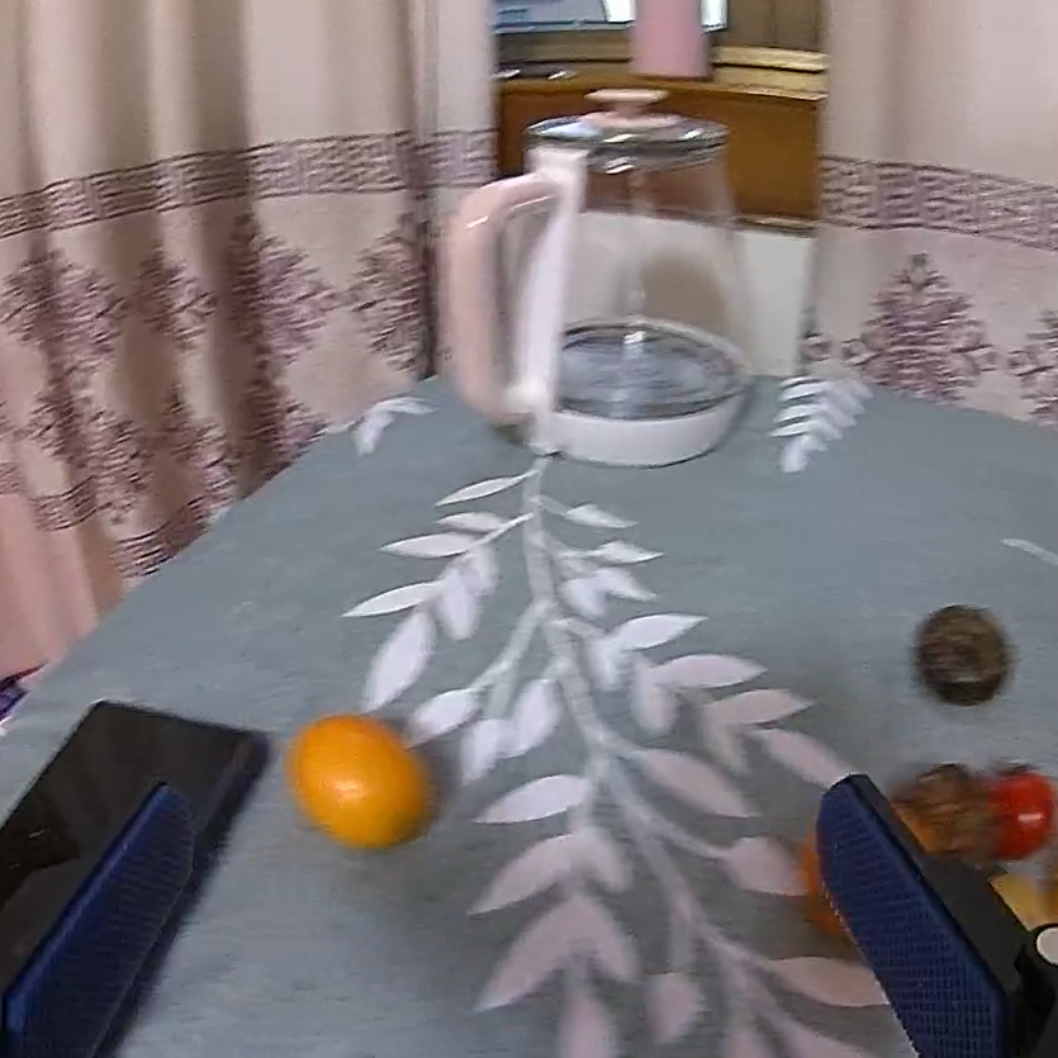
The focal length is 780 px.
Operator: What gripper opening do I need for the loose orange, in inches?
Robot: 1.8
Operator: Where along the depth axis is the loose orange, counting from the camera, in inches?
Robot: 8.6
